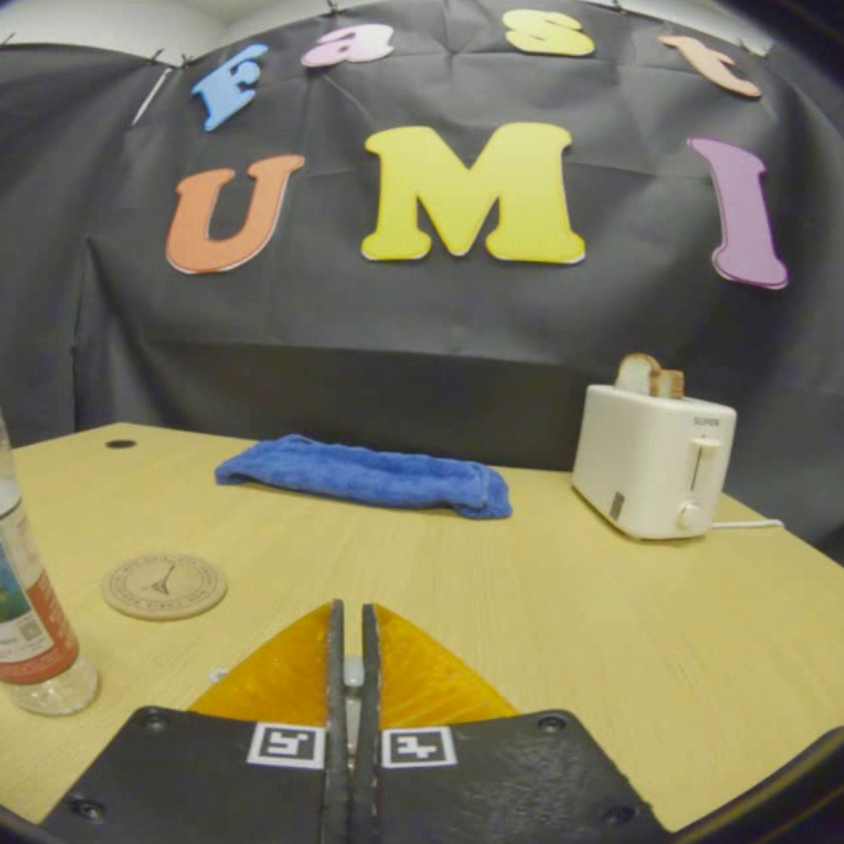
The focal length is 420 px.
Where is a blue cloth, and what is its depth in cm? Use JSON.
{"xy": [406, 481], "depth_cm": 49.5}
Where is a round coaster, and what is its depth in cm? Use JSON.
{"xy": [164, 587], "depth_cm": 25.5}
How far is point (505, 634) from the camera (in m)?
0.232
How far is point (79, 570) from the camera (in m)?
0.262
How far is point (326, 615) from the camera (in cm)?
13.9
